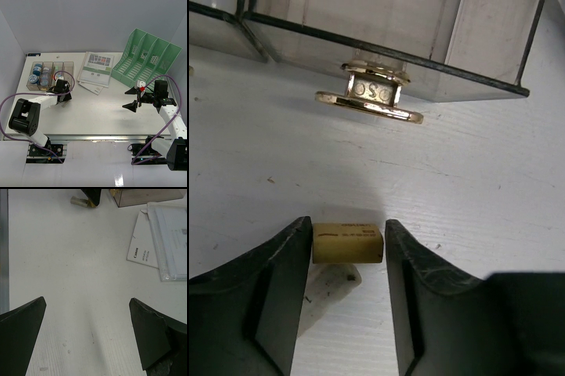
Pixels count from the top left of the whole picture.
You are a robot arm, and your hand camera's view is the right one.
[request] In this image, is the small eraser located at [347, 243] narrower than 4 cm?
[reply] yes
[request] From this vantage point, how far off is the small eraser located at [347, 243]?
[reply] Maybe 5.4 in.
